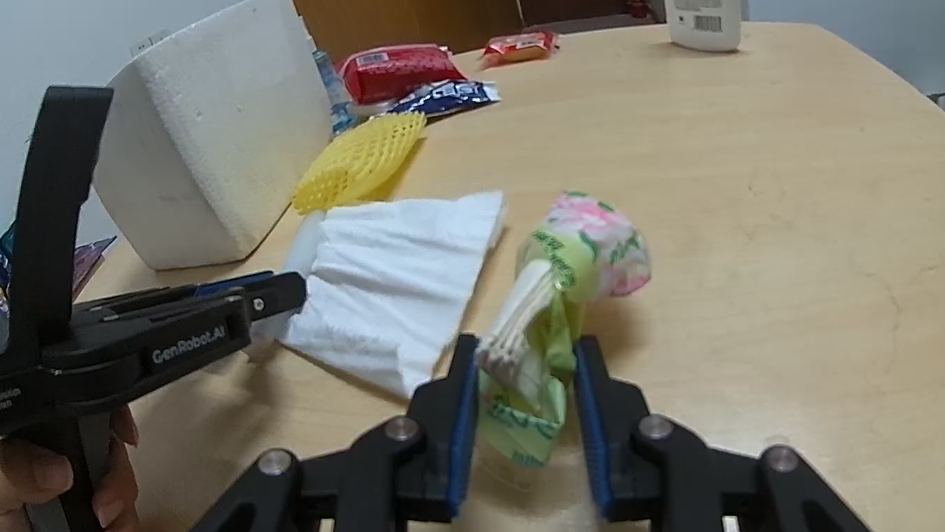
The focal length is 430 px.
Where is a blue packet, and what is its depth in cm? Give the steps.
Position in the image: (445, 96)
Edge pixels: (390, 112), (494, 84)
Apparent size = sqrt((494 - 390)**2 + (112 - 84)**2) = 108 px
True size ~ 9.6 cm
Distance = focal length * true size / apparent size = 430 * 9.6 / 108 = 38.2 cm
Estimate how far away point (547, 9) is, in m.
3.69
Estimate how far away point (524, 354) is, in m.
0.10
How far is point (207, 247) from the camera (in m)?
0.25
